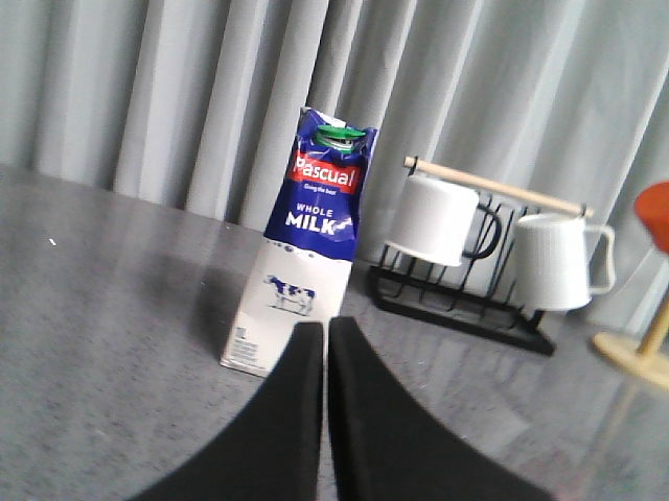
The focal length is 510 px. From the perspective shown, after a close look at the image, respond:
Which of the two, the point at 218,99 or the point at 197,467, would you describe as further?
the point at 218,99

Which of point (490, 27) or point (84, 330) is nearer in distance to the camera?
point (84, 330)

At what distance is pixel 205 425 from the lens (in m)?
0.318

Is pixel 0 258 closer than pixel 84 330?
No

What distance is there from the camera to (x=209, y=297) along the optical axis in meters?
0.499

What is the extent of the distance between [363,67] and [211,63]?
0.223m

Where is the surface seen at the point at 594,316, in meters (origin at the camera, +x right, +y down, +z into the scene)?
(0.434, 0.150, 0.866)

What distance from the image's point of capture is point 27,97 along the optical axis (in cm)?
73.4

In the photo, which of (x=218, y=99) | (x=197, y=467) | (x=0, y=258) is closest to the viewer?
(x=197, y=467)

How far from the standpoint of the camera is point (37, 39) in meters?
0.720

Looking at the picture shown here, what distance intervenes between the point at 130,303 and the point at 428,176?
37.8 centimetres

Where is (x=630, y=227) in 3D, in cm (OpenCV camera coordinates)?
(47.8, -0.1, 83.6)

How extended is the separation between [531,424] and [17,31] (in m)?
0.797

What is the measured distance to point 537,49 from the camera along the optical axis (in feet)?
2.433

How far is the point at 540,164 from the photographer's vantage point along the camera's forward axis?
80.9cm

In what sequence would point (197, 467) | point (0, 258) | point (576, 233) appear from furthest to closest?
point (576, 233), point (0, 258), point (197, 467)

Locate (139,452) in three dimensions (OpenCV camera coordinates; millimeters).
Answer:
(-107, 123, 282)

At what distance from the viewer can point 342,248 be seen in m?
0.366

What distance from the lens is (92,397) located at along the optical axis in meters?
0.313

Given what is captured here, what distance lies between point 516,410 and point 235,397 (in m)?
0.262

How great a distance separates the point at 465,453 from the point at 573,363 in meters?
0.646

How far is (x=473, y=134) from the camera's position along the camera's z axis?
79.1cm

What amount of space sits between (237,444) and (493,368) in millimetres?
523
